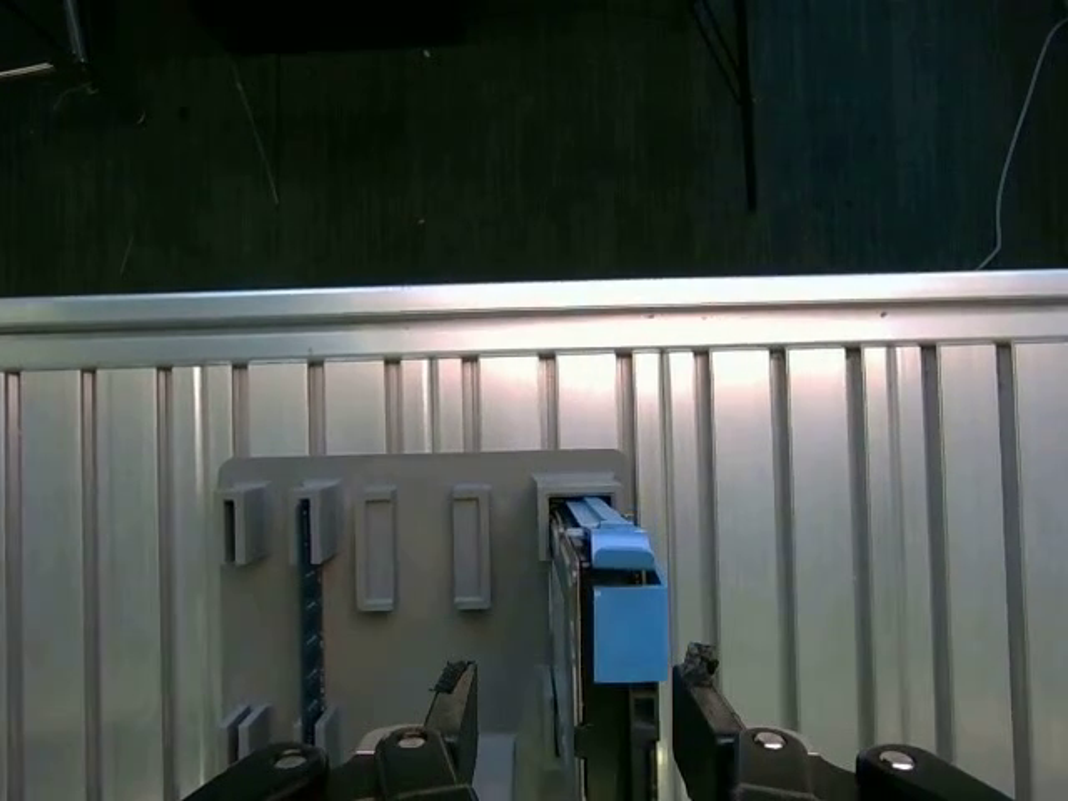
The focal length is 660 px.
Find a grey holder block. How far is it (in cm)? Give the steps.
Position in the image: (473, 571)
Endpoints: (472, 484), (472, 609)
Apparent size = 609 - 484 = 125 px
Real size ≈ 6.0 cm
Distance = focal length × real size / apparent size = 660 × 6.0 / 125 = 31.7 cm
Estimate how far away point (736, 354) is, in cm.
34.1
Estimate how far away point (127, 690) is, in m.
0.333
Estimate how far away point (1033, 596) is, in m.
0.337
